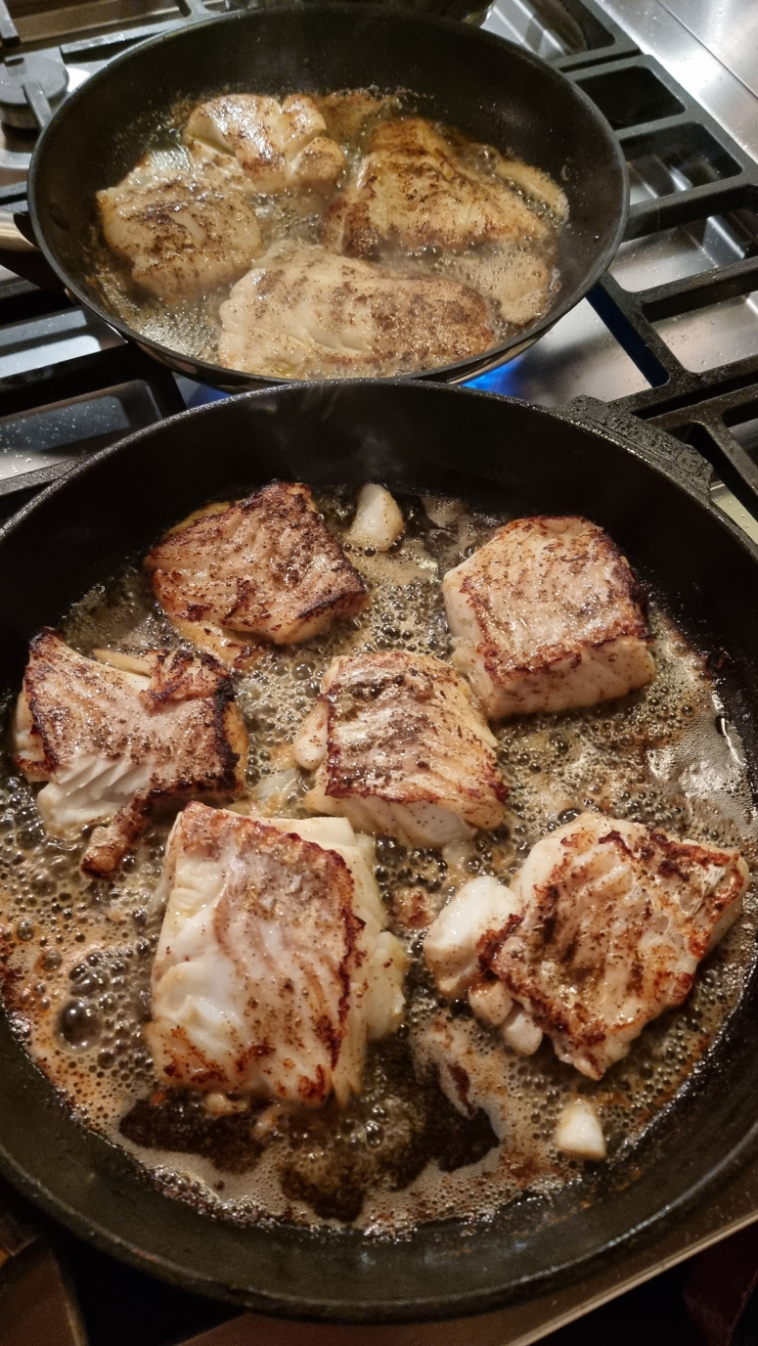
For the seared fish fillet at x=596, y=934, the width is 7.2 centimeters.
The estimated length of the seared fish fillet at x=596, y=934 is 10.4 centimeters.
Seen from the camera, the seared fish fillet at x=596, y=934 lies at a depth of 38.7 centimeters.
In the real scene, the seared fish fillet at x=596, y=934 and the pan interior at x=317, y=67 are separated by 47.9 centimeters, point to point.
